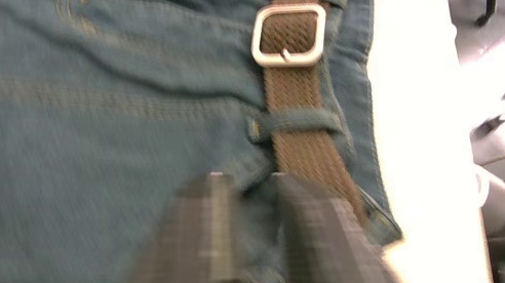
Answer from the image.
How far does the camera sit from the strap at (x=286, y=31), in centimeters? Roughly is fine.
It's about 21 cm away.

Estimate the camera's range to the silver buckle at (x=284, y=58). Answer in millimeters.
The camera is 204 mm from the silver buckle at (x=284, y=58).

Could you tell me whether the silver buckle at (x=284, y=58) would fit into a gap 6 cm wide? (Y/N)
Y.

